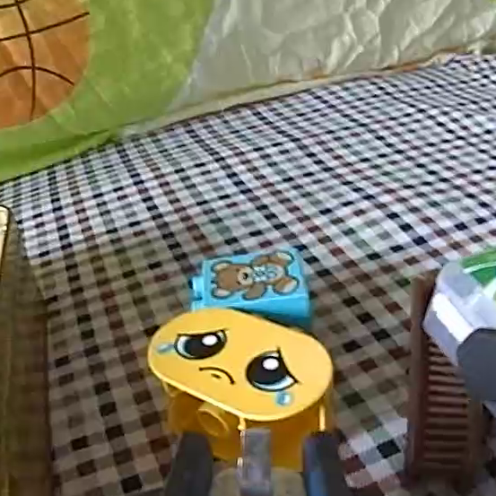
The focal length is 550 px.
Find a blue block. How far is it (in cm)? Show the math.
Pixel: (252, 284)
Edges: (198, 270), (310, 291)
Span in pixels = sqrt((310 - 198)^2 + (291 - 270)^2) = 114 px
Actual span ≈ 4.4 cm
Distance from the camera = focal length * actual span / span in pixels = 550 * 4.4 / 114 = 21.2 cm
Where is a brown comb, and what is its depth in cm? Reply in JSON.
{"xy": [439, 422], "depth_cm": 16.1}
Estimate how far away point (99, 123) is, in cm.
37.3
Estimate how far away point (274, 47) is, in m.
0.404
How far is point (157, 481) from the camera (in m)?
0.171
